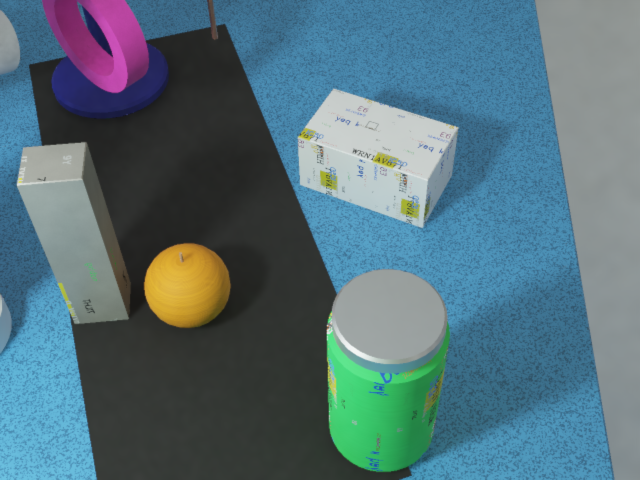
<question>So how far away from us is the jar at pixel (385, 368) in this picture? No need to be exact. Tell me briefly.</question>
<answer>Roughly 21 inches.</answer>
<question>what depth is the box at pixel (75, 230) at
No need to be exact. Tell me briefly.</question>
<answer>Depth: 26 inches.</answer>
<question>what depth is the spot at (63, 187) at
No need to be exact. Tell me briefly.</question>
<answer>Close to 24 inches.</answer>
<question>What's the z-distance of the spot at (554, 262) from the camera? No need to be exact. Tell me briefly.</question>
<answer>It's roughly 31 inches from the lens.</answer>
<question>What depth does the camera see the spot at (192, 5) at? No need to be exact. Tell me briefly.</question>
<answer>Its depth is about 41 inches.</answer>
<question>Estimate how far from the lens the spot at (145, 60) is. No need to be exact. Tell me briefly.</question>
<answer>29 inches, roughly.</answer>
